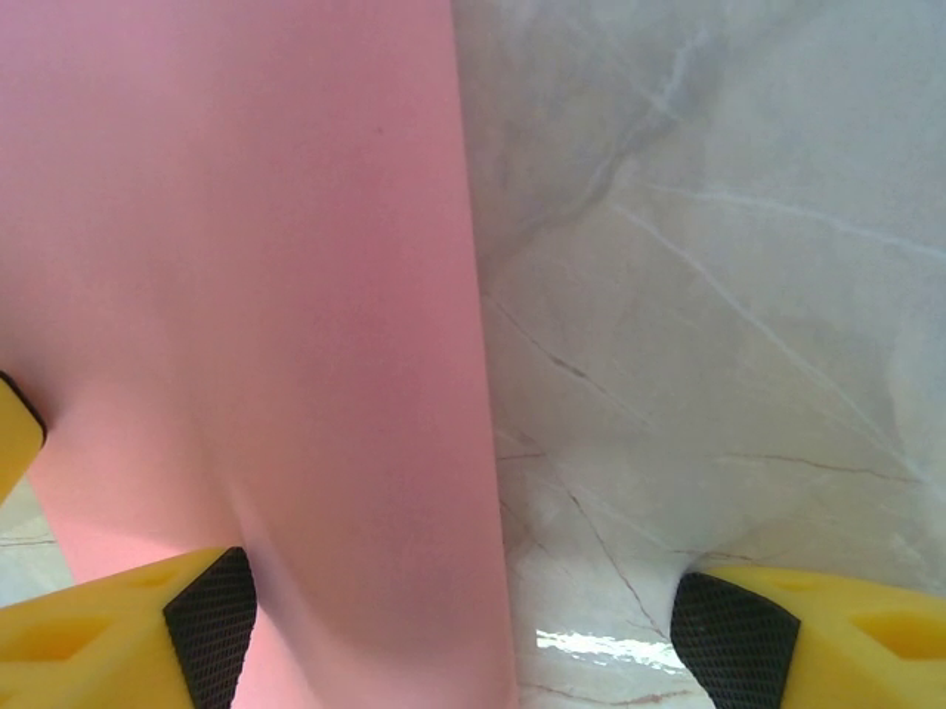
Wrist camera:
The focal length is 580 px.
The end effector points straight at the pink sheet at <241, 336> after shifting 1.3 inches to the left and 1.6 inches up.
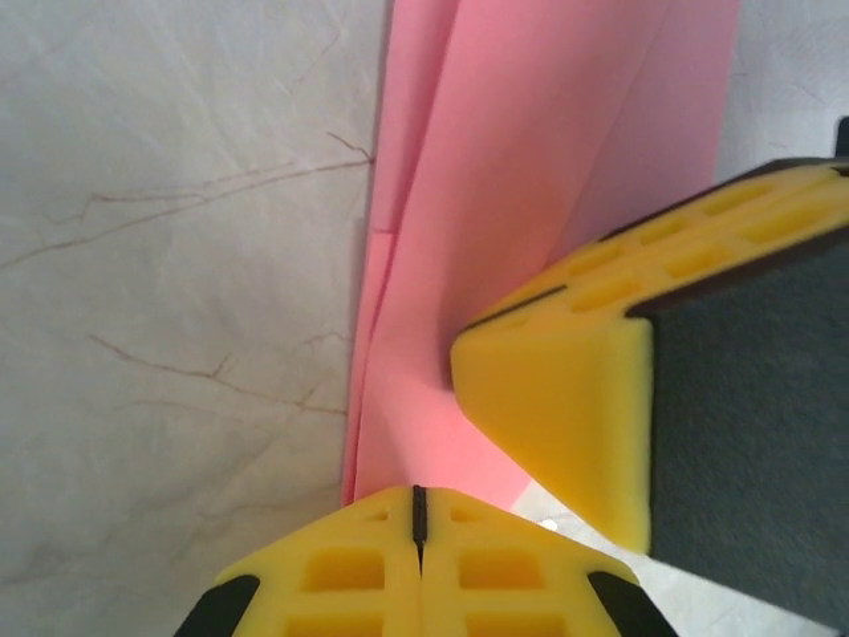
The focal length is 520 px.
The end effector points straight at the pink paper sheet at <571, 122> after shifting 1.2 inches to the right and 2.5 inches up.
